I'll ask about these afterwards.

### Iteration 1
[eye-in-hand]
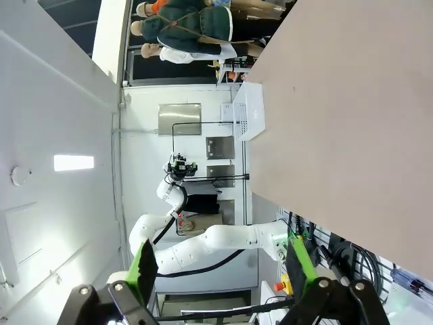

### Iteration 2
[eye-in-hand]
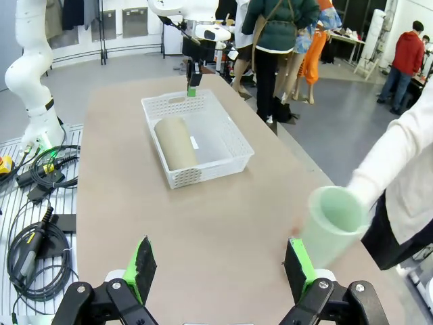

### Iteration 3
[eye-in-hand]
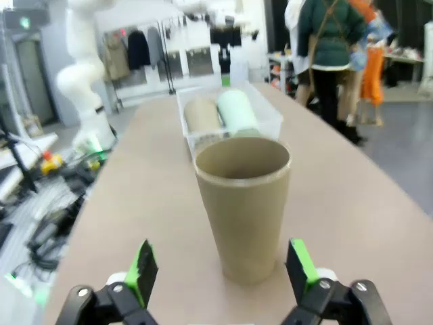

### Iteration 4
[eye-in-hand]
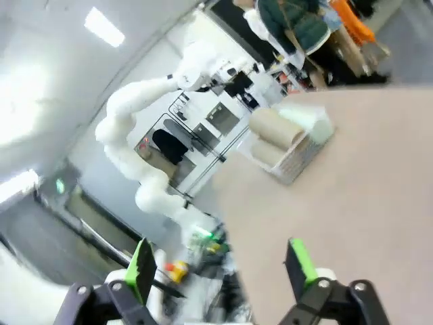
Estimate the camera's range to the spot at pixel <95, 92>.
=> 3.18 m
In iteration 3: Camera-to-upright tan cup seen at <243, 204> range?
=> 0.19 m
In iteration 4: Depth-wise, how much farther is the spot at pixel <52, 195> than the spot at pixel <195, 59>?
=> 2.90 m
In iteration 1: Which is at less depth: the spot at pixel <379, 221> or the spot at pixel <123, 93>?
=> The spot at pixel <379, 221>
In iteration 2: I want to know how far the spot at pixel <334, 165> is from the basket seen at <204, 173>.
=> 1.90 m
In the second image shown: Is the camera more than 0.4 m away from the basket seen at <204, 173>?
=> Yep
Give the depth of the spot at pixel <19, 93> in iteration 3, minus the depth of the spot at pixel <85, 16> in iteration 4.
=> 0.83 m
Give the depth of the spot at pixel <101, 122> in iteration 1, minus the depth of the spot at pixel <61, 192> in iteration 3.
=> 2.51 m
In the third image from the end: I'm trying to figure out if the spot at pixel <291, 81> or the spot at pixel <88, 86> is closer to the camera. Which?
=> The spot at pixel <291, 81>
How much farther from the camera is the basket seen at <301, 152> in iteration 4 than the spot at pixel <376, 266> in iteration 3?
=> 0.32 m
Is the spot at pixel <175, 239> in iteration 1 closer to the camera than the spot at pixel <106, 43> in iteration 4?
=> Nope
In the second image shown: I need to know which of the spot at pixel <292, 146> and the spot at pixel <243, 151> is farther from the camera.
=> The spot at pixel <292, 146>
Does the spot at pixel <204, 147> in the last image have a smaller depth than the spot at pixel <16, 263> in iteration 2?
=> Nope
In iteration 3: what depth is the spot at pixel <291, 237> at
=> 0.32 m
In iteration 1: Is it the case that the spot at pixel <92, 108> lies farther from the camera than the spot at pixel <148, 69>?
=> Nope
